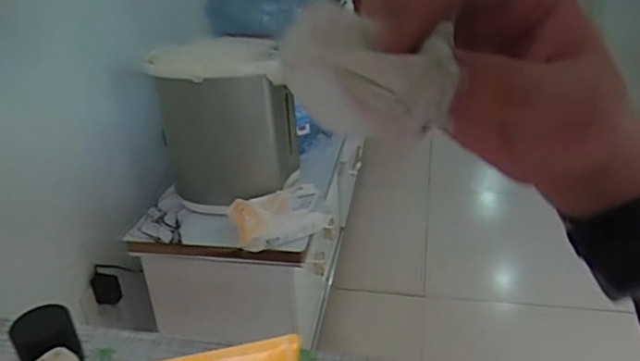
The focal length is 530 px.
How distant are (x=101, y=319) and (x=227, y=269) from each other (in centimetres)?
28.5

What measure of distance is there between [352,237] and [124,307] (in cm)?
59.8

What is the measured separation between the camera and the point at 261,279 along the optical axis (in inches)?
39.42

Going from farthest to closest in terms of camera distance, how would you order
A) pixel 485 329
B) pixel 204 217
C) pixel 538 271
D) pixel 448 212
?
pixel 485 329 → pixel 538 271 → pixel 448 212 → pixel 204 217

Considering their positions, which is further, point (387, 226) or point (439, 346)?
point (439, 346)

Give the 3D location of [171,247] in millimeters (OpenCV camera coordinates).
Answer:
(-260, 118, 930)

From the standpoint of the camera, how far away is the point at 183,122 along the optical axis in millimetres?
938

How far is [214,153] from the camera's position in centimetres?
94.9

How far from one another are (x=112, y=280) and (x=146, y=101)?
0.41m

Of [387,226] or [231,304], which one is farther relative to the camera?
[387,226]

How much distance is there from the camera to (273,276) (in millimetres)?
984

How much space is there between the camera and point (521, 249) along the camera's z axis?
51.96 inches

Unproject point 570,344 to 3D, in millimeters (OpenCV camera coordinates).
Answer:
(683, 448, 1447)

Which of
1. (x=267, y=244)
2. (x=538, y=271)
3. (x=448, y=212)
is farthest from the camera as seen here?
(x=538, y=271)

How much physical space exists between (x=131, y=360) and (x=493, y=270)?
3.433 ft

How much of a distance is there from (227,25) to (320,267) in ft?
1.82

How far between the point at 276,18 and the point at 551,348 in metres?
1.16

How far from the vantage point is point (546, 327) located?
145.8cm

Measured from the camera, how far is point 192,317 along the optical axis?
112.0cm

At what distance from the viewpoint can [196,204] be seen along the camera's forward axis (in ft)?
3.34

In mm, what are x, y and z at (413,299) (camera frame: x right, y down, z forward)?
(271, 343, 1530)

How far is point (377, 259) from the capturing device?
1437 millimetres
